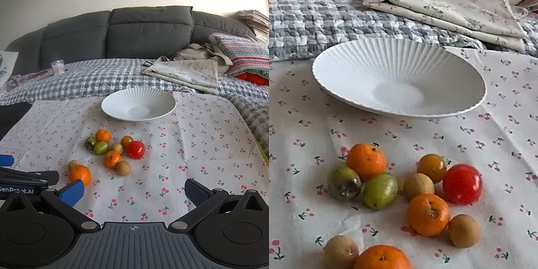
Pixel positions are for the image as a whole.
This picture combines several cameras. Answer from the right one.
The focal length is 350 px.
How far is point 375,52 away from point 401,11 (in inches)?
5.23

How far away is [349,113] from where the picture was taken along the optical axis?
0.403m

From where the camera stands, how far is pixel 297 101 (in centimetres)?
40.9

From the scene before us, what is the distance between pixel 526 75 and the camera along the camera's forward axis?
550 millimetres

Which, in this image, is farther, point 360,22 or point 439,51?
point 360,22

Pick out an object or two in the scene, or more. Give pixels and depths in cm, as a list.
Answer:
- red tomato (461, 184): 30.4 cm
- ribbed white bowl (398, 79): 47.9 cm
- small brown fruit (341, 253): 23.0 cm

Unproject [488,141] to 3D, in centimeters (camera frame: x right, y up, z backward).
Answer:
(10.3, -0.5, -40.7)

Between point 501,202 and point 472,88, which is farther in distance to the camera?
point 472,88

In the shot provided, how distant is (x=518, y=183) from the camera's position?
349 mm

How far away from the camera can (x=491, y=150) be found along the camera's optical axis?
39.0 cm

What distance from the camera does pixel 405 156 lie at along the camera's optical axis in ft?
1.169

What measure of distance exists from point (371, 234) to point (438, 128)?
17.6cm

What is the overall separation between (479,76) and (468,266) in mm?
262

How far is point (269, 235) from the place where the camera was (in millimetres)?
251

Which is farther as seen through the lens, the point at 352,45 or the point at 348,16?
the point at 348,16

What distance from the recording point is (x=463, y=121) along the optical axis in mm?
429

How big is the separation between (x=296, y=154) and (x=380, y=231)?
0.120 metres

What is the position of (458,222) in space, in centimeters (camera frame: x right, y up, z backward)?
(4.6, -6.8, -27.0)
